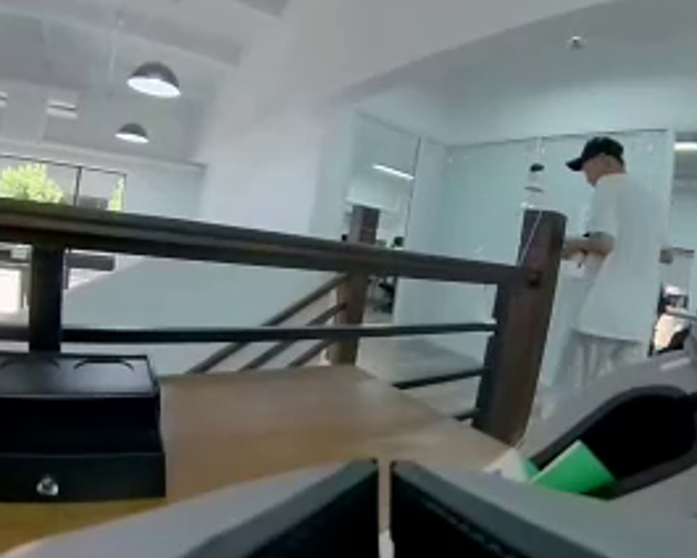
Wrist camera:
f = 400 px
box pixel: 46,425
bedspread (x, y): no bedspread visible
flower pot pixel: not in this picture
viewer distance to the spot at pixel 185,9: 3.79 m
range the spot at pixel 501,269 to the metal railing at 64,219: 1.35 m
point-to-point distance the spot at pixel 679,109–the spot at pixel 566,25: 1.94 m
